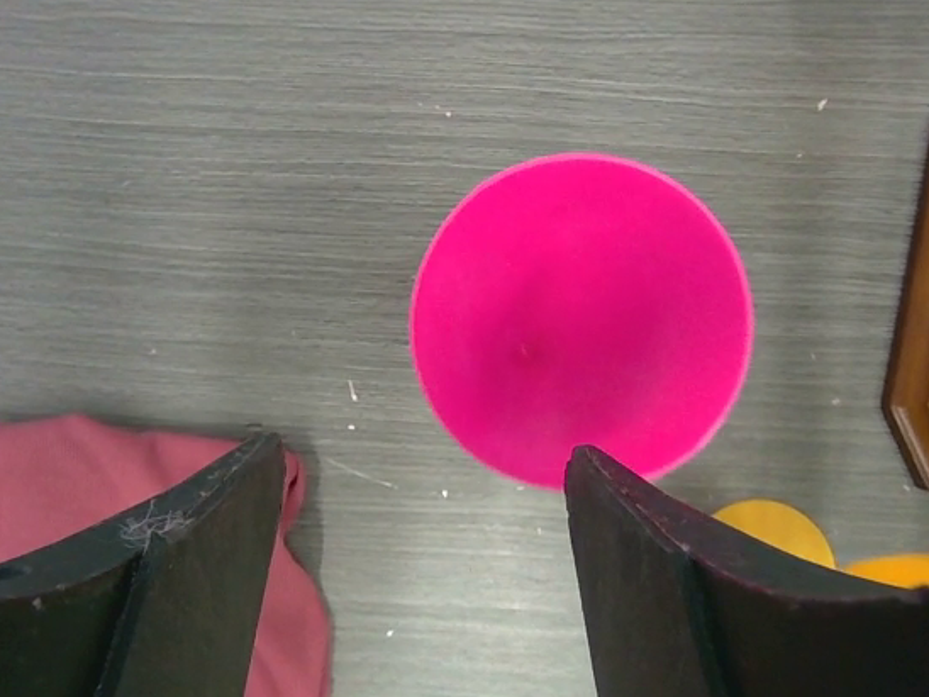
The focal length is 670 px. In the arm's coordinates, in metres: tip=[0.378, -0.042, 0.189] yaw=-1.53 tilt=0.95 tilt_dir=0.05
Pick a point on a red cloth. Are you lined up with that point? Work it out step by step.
Red cloth: pixel (22, 484)
Where the gripper would land, going straight down: (432, 436)
Gap right in the picture: about -0.184 m
Gap up in the picture: about -0.023 m
Picture right, in the arm's axes = (cos(yaw), sin(yaw)) = (cos(-1.53), sin(-1.53)) = (0.041, -0.999)
Picture up, in the arm's axes = (-sin(yaw), cos(yaw)) = (0.999, 0.041)
Move = gap right * picture right + gap up * picture up = -0.184 * (0.041, -0.999) + (-0.023) * (0.999, 0.041) = (-0.031, 0.183) m
Target = tip + move = (0.378, -0.042) + (-0.031, 0.183) = (0.347, 0.141) m
Length of the move = sqrt((-0.031)^2 + 0.183^2) = 0.186 m
Lined up (within 0.02 m)? 0.186 >= 0.02, so no
